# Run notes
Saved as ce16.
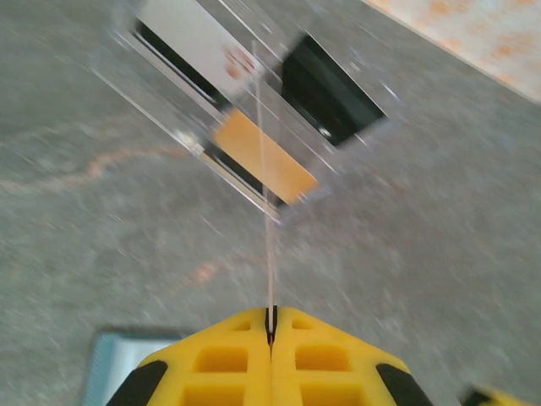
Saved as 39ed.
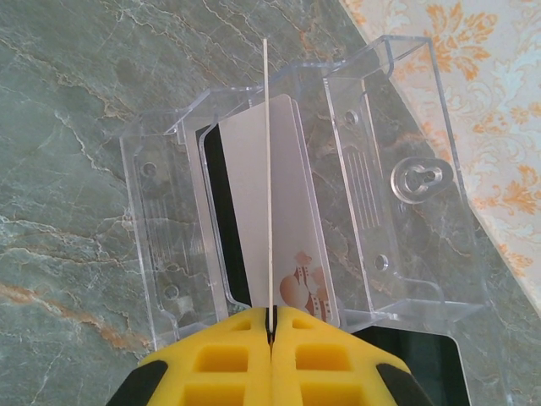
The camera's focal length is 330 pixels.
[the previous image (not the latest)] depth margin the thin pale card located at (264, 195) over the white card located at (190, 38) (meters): 0.058
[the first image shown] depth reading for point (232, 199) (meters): 0.285
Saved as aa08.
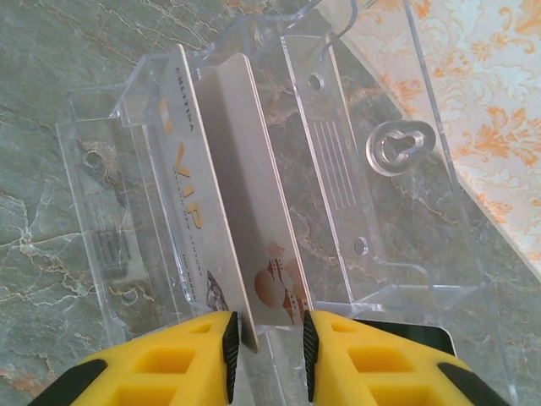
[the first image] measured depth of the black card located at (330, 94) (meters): 0.246
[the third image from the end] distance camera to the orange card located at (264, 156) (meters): 0.263
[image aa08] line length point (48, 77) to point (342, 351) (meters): 0.156
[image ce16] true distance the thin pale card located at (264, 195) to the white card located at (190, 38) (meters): 0.133
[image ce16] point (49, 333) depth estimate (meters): 0.213
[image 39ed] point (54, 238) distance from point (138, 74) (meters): 0.089
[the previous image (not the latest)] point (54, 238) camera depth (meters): 0.144
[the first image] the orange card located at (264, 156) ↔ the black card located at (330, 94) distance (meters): 0.069
